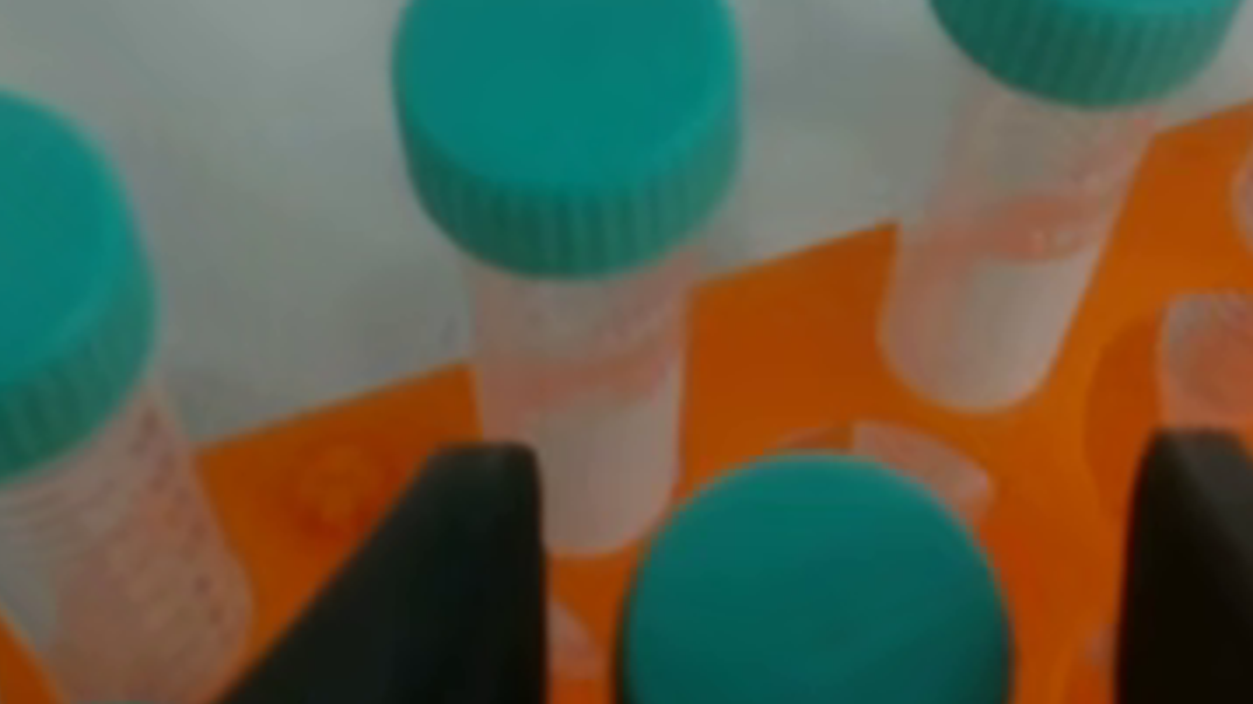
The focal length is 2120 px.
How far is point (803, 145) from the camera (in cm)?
25.8
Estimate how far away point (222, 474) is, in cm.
16.2
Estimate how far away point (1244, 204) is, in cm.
18.9
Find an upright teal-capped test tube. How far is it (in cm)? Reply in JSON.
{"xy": [817, 660], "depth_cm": 10.1}
